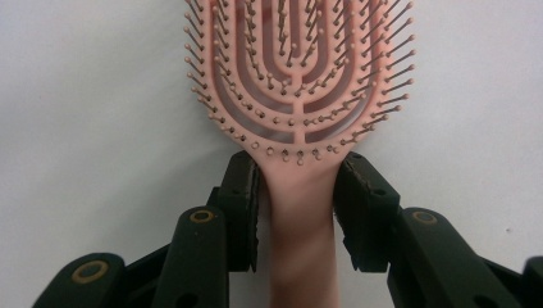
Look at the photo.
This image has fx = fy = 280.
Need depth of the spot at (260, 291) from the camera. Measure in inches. 4.3 in
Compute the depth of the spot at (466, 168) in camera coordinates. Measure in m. 0.109 m
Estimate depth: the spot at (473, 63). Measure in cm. 10.7 cm
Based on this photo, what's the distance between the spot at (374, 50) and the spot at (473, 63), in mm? 54 mm
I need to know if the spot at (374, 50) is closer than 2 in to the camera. No
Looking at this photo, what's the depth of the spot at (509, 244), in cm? 11.0 cm
